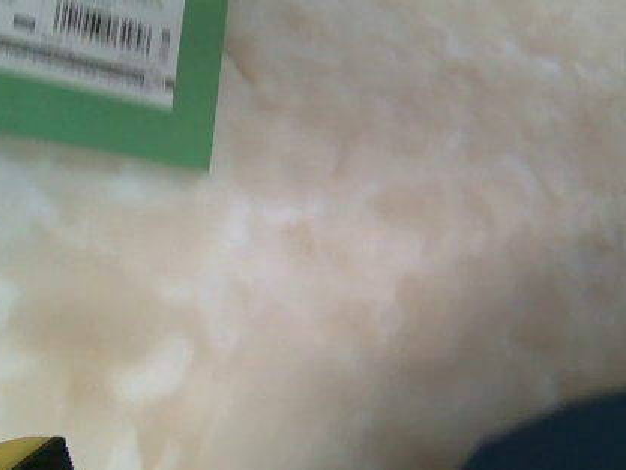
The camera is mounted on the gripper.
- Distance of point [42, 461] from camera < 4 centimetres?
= No
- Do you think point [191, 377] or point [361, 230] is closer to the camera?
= point [191, 377]
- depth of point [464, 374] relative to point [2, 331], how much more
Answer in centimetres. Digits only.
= 5.7
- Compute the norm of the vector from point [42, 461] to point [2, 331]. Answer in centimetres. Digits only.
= 9.1
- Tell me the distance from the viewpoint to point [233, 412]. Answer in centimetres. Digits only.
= 18.7
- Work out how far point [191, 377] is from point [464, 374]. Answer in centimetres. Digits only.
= 10.4
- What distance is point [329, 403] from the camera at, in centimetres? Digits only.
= 20.0
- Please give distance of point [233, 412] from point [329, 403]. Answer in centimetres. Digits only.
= 3.3
